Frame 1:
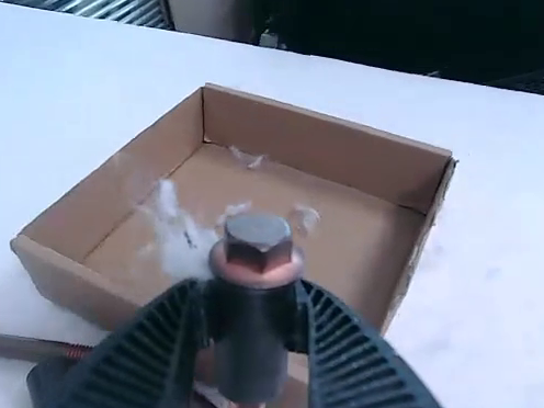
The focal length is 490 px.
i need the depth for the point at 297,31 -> 580 millimetres
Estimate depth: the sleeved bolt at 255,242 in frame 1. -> 110 millimetres
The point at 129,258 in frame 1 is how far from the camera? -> 258 millimetres
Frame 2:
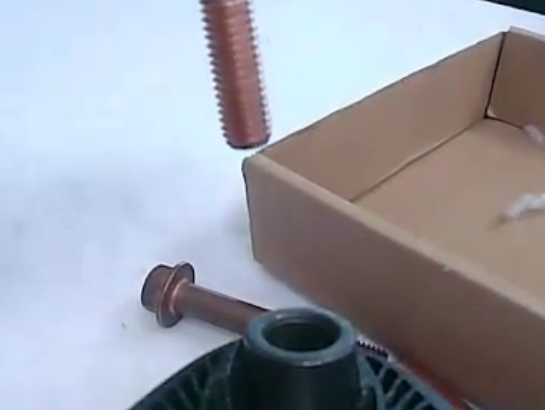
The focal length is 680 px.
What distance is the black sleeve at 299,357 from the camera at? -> 109 millimetres
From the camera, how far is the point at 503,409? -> 178 millimetres
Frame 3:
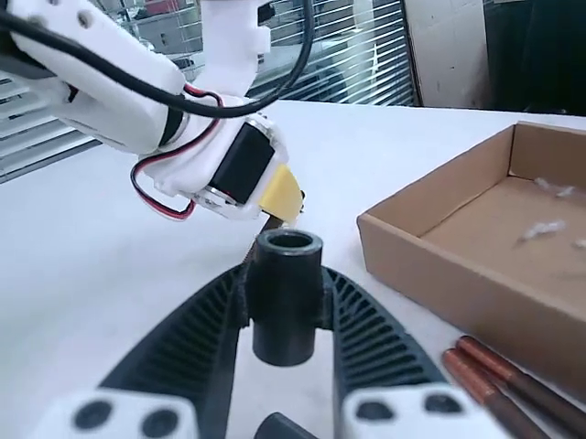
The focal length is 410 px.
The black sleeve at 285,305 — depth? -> 115 millimetres
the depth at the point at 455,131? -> 440 millimetres
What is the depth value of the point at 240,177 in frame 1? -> 309 millimetres
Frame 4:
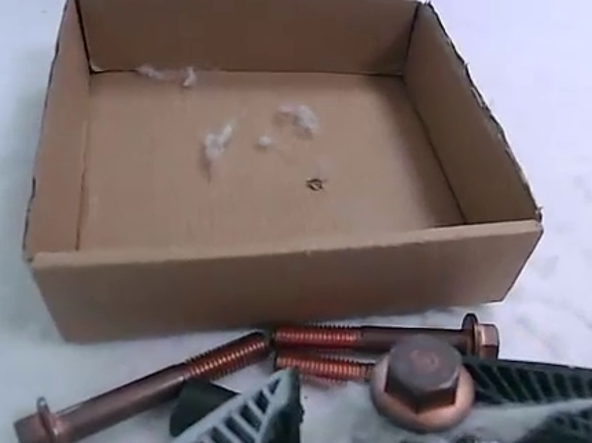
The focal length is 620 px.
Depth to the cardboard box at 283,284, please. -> 198 millimetres
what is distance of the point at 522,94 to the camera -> 290 millimetres
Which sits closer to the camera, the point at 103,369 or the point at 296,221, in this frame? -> the point at 103,369
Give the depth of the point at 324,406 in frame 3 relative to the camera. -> 188 millimetres
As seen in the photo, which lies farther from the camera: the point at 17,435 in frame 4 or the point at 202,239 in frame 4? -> the point at 202,239 in frame 4
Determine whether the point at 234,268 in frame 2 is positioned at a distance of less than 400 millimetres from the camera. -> yes
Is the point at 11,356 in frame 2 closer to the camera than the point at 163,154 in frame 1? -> yes
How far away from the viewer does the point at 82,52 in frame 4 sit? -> 275 millimetres
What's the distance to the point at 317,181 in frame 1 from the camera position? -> 306 millimetres
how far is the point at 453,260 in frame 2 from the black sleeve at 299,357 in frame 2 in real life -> 75 millimetres
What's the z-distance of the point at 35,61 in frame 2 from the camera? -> 420 millimetres
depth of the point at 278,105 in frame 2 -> 360 millimetres
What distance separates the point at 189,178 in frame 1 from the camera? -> 306 millimetres
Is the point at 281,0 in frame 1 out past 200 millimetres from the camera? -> yes
